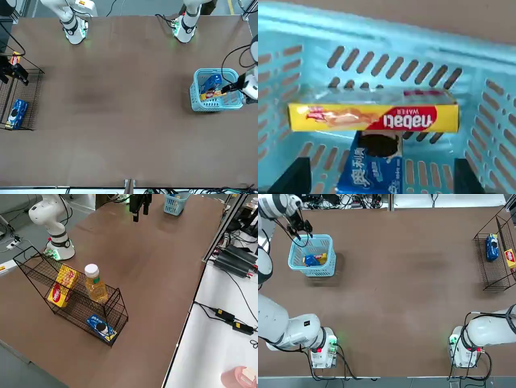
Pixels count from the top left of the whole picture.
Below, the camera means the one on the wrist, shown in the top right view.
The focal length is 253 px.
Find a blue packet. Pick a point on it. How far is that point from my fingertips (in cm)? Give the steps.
Where the fingertips would meet: at (383, 163), depth ≈ 15.6 cm
Blue packet: at (367, 181), depth ≈ 23.9 cm
Forward = object depth - fingertip depth = 23.9 - 15.6 = 8.3 cm
Right of the fingertips ≈ -2.0 cm
Down from the fingertips ≈ 4.4 cm
Total distance = √(forward² + right² + down²) = √(8.3² + (-2.0)² + 4.4²) = 9.6 cm
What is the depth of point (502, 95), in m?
0.31
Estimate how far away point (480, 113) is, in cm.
35.5
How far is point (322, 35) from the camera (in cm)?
18.6
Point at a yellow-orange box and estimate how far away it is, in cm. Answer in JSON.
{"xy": [372, 116], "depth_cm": 28.8}
